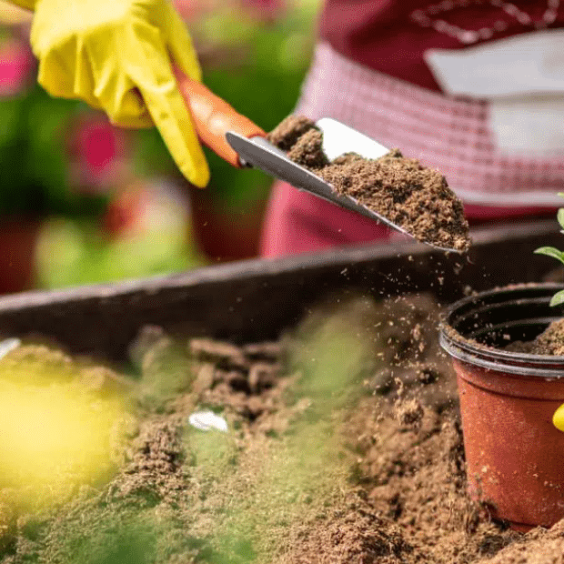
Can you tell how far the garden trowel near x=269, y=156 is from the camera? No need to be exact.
The garden trowel near x=269, y=156 sits about 88 centimeters away.

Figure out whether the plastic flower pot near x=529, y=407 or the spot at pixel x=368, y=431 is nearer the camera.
The plastic flower pot near x=529, y=407.

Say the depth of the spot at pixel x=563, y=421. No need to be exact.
Around 82 centimeters.

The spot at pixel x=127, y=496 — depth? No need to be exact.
Somewhere near 86 centimeters.

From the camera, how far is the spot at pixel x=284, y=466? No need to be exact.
Around 91 centimeters.

